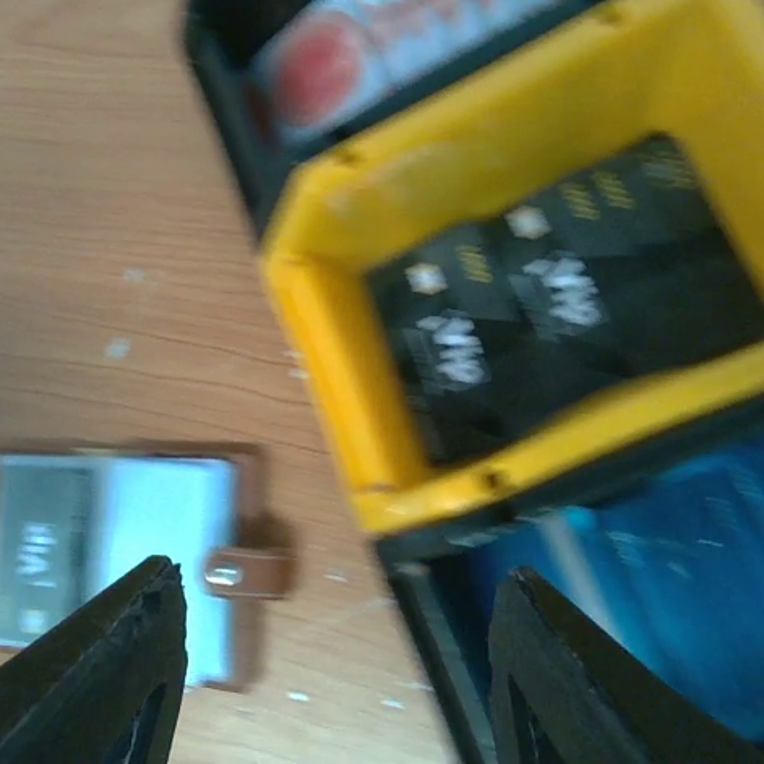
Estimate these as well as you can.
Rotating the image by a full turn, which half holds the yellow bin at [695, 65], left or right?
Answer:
right
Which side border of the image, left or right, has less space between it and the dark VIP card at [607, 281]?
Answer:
right
